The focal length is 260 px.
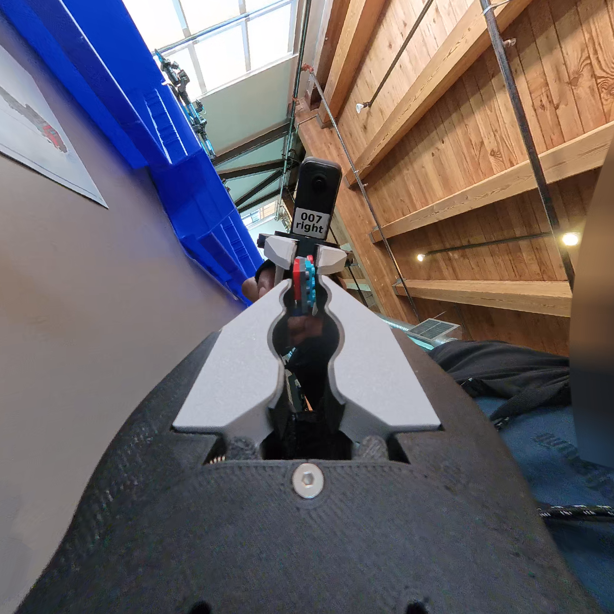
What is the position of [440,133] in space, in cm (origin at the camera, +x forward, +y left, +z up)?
(300.6, -155.4, 202.8)

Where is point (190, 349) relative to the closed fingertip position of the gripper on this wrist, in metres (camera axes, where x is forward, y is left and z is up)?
(0.097, 0.113, -0.057)

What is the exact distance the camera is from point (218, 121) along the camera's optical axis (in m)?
4.361

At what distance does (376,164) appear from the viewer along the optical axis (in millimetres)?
4319

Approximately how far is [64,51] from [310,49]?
197.99 inches

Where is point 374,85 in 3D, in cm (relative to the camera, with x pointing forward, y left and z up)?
(359.2, -94.3, 309.3)

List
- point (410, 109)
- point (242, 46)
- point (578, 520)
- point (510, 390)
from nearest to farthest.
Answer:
1. point (578, 520)
2. point (510, 390)
3. point (410, 109)
4. point (242, 46)

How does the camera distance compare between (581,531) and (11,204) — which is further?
(581,531)

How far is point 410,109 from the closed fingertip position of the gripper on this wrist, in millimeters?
3646

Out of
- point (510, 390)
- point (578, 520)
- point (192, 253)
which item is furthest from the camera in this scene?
point (192, 253)

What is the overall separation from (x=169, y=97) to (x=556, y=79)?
283.4 cm

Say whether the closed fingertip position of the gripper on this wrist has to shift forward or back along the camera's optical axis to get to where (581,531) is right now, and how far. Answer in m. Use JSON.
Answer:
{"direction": "forward", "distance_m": 0.019}

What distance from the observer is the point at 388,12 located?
2.879 m

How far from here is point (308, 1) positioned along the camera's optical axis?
2846 mm

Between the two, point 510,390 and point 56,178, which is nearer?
point 56,178

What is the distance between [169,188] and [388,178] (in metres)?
4.589

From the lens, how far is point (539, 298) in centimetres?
255.6

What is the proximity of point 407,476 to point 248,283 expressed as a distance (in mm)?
280

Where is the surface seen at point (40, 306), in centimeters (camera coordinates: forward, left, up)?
(11.9, 12.3, 0.0)

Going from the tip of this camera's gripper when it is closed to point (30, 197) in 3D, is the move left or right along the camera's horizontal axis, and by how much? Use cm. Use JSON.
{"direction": "left", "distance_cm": 16.1}

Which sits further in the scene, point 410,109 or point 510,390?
point 410,109

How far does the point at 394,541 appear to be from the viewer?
0.043m

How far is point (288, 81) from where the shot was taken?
430.0cm

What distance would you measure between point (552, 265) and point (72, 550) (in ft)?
11.863

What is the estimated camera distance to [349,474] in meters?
0.051

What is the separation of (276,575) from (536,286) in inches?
142.71

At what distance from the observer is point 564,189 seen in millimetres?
2180
